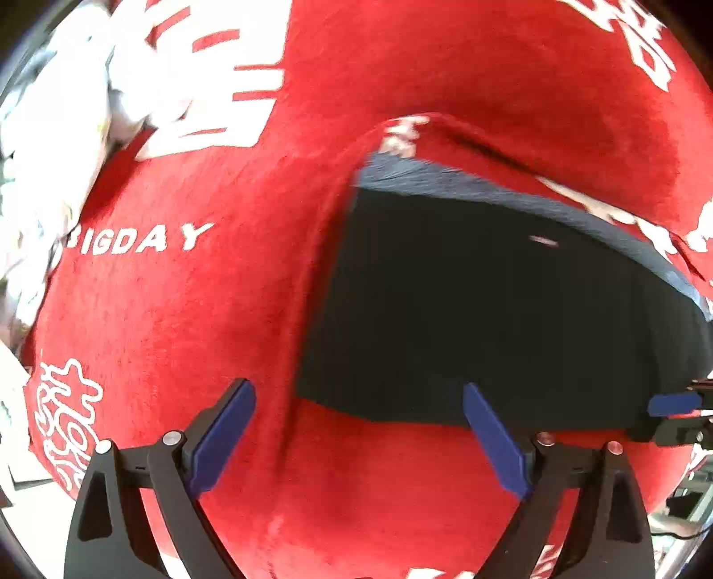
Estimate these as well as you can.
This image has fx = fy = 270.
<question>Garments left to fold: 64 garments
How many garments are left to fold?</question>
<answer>There are 64 garments left to fold.</answer>
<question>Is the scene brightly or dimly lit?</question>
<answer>Brightly lit</answer>
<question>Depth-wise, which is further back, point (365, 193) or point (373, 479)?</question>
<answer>point (365, 193)</answer>
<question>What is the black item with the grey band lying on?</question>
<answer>A red fabric with white designs</answer>
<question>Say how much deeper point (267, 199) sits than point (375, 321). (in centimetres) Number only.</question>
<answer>4.3</answer>
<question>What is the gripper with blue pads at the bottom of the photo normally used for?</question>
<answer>Grasping and holding objects</answer>
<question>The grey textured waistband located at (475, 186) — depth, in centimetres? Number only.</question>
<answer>18.9</answer>
